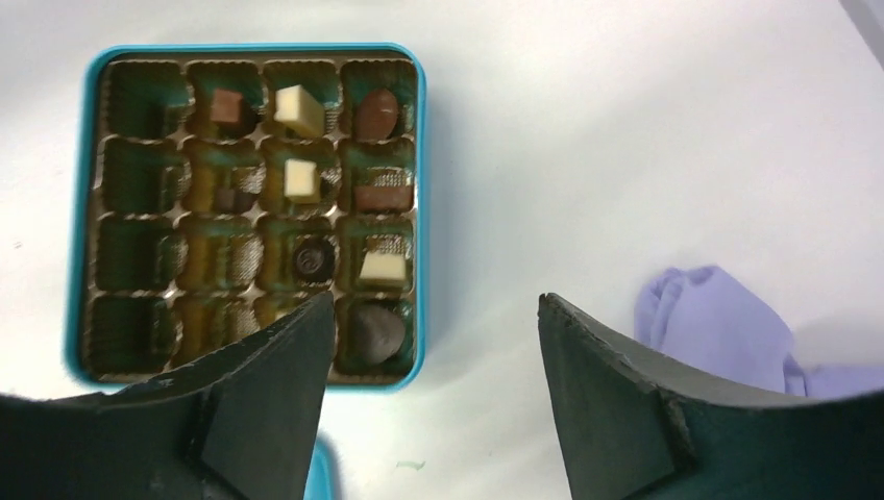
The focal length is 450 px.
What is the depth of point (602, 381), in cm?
9.2
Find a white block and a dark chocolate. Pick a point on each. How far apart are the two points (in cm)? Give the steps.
White block: at (299, 114), depth ~ 25.7 cm
Dark chocolate: at (375, 323), depth ~ 26.0 cm
Gap across the image ~ 12.8 cm
Depth gap = 26.0 - 25.7 = 0.3 cm
Total distance = sqrt(gap across the image**2 + depth gap**2) = sqrt(12.8**2 + 0.3**2) = 12.8 cm
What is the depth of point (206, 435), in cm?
6.7
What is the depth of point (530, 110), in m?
0.29
